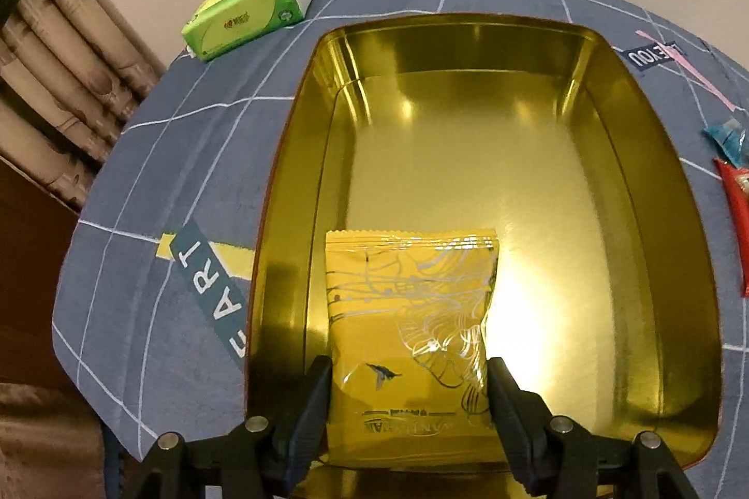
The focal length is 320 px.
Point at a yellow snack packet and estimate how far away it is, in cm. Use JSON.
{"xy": [408, 327], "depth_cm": 10.2}
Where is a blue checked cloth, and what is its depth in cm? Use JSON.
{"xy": [171, 152], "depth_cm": 20.6}
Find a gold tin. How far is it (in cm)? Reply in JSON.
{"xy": [517, 177], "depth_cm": 15.6}
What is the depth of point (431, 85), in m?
0.18
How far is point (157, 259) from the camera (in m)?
0.17
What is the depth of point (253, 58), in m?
0.23
